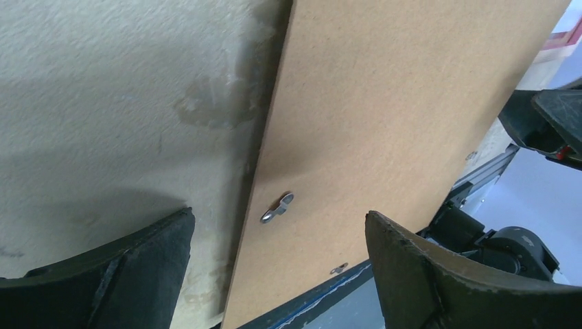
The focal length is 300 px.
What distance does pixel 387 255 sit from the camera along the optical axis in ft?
0.371

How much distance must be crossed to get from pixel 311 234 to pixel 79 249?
0.452ft

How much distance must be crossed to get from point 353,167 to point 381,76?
0.061 m

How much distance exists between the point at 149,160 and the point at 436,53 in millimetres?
171

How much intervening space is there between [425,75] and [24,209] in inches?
8.20

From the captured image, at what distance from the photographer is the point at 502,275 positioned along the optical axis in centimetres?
7.2

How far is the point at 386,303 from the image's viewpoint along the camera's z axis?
0.115m

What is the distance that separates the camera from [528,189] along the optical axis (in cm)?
61.2

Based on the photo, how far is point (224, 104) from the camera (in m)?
0.128

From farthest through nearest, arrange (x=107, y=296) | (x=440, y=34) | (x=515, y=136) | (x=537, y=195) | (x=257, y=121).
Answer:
(x=537, y=195) → (x=515, y=136) → (x=440, y=34) → (x=257, y=121) → (x=107, y=296)

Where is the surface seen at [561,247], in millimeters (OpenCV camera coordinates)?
(536, 161, 588)

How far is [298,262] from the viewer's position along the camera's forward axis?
23.0 cm

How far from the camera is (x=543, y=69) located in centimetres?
40.3

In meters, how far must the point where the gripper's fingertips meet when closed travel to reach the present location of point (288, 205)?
0.024

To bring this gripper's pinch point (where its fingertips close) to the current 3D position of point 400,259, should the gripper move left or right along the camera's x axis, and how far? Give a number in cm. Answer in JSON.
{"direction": "right", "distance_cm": 4.4}

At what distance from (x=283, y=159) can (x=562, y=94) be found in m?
0.252

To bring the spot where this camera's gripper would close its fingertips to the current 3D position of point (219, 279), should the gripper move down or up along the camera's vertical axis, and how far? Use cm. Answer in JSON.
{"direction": "down", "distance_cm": 5.1}

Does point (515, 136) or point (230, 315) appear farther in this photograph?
point (515, 136)

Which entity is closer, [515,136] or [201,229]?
[201,229]

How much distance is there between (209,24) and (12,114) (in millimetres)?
66

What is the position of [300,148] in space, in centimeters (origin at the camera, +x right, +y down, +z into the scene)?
(0.3, -1.0, 15.0)

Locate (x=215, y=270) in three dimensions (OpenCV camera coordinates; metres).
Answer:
(-0.051, 0.066, 0.189)

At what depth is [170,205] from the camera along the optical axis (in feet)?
0.456

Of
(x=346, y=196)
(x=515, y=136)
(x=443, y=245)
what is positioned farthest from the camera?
(x=443, y=245)

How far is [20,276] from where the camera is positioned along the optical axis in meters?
0.113

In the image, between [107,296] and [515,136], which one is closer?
[107,296]

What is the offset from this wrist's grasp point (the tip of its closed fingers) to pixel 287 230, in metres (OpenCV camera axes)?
(0.003, 0.016, 0.040)
